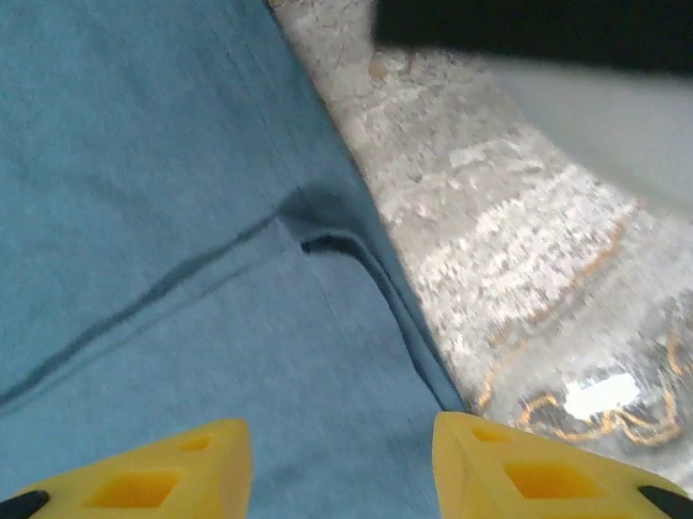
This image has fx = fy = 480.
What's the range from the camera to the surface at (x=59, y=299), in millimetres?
Close to 172 mm.
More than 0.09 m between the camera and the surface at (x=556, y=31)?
yes
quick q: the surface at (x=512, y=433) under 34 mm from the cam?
no
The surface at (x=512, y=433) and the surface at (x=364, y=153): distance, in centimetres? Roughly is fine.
9 cm
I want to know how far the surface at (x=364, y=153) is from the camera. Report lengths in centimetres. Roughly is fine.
That's 15 cm.
